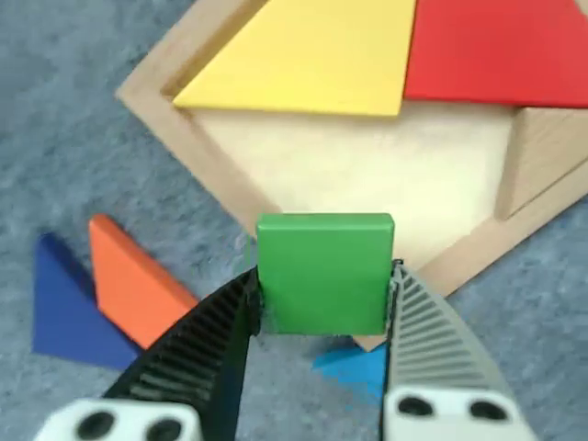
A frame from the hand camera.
Sliding the green square straight sideways in the image until it meets the blue triangle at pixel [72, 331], which direction would it travel: right or left?
(1) left
(2) right
(1) left
Is the green square's pixel column index in the image lower than the blue triangle's?
(1) yes
(2) no
(2) no
